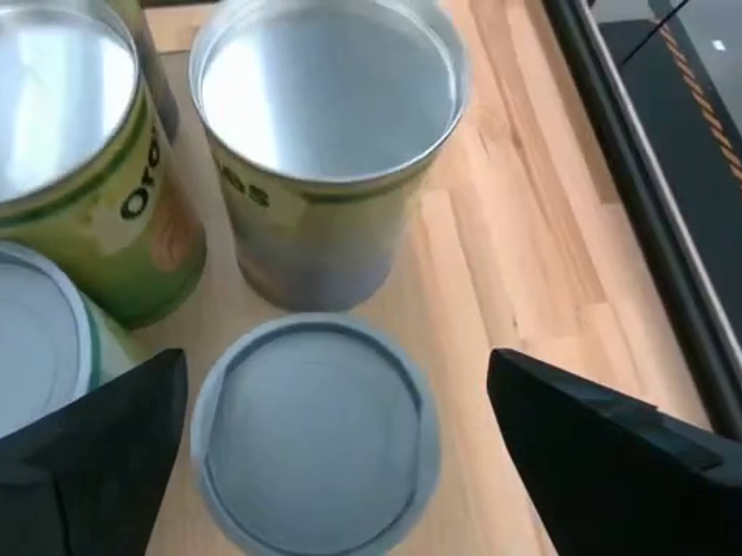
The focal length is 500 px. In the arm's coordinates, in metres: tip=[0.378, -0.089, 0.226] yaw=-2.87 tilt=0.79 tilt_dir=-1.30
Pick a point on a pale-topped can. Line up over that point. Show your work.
Pale-topped can: pixel (309, 420)
Where the gripper would land: (340, 388)
Error right in the picture ≈ -0.008 m
Error up in the picture ≈ -0.008 m
Picture right, in the arm's axes = (cos(yaw), sin(yaw)) = (cos(-2.87), sin(-2.87)) = (-0.963, -0.268)
Picture up, in the arm's axes = (-sin(yaw), cos(yaw)) = (0.268, -0.963)
Move = error right × picture right + error up × picture up = -0.008 × (-0.963, -0.268) + (-0.008) × (0.268, -0.963) = (0.006, 0.010) m
Goal = tip + move = (0.378, -0.089) + (0.006, 0.010) = (0.384, -0.079) m
Distance to move = √(0.006² + 0.010²) = 0.012 m
Already lined up (within 0.02 m)? 0.012 < 0.02, so yes
